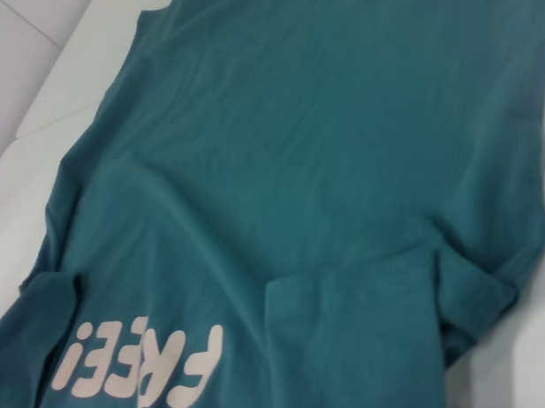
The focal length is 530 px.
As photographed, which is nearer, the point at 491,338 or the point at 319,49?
the point at 491,338

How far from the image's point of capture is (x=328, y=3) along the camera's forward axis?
0.433m

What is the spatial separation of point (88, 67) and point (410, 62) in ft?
2.005

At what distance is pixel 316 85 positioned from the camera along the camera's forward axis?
37.8cm

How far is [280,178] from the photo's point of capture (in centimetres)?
34.6

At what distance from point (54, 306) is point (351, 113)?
0.939 feet

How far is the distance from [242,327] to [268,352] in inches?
1.17

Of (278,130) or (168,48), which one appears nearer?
(278,130)

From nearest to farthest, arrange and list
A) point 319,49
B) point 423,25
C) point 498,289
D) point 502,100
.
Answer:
point 498,289 → point 502,100 → point 423,25 → point 319,49

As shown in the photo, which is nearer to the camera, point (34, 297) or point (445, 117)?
point (445, 117)

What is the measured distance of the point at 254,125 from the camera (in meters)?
0.404

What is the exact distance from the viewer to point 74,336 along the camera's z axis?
0.406m

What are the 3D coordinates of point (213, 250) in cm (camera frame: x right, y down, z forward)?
(-3.8, 3.0, 34.2)

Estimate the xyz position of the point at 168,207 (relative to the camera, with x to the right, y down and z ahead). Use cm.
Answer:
(-8.0, 0.2, 41.3)

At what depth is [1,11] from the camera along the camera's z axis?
912 mm

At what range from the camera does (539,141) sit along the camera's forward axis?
0.235 metres

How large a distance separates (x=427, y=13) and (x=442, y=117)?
98 millimetres

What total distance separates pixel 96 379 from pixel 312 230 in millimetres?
181

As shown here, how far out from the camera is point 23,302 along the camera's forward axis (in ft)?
1.489

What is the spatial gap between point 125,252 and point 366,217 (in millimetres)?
225

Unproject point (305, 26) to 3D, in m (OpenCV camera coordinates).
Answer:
(0.027, -0.144, 0.437)

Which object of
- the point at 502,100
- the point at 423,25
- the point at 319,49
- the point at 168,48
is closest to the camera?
the point at 502,100

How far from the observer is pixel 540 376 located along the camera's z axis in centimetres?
19.1
